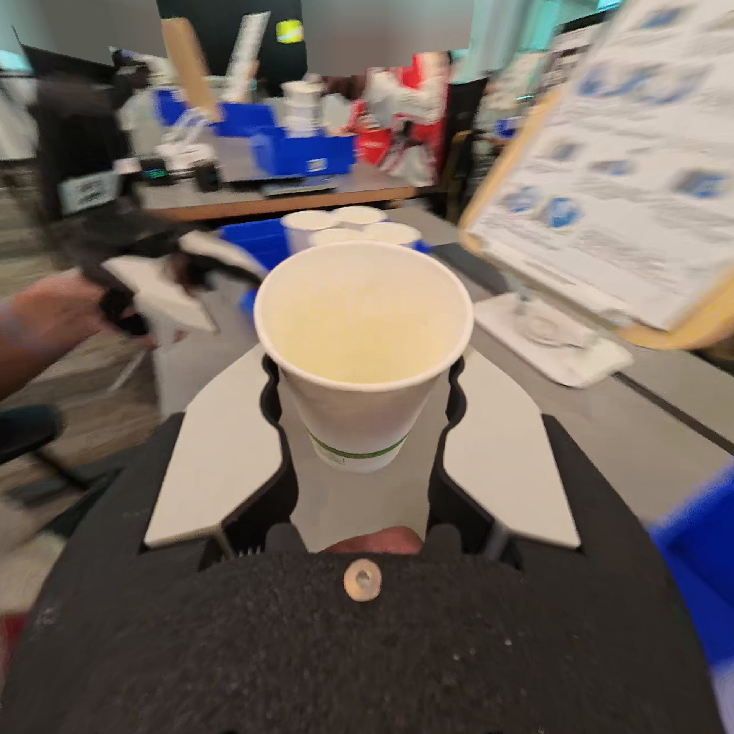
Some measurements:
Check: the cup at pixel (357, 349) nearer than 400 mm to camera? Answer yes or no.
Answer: yes
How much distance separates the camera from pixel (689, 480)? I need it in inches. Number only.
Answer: 13.5
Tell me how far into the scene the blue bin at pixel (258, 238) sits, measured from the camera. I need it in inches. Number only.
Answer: 21.6
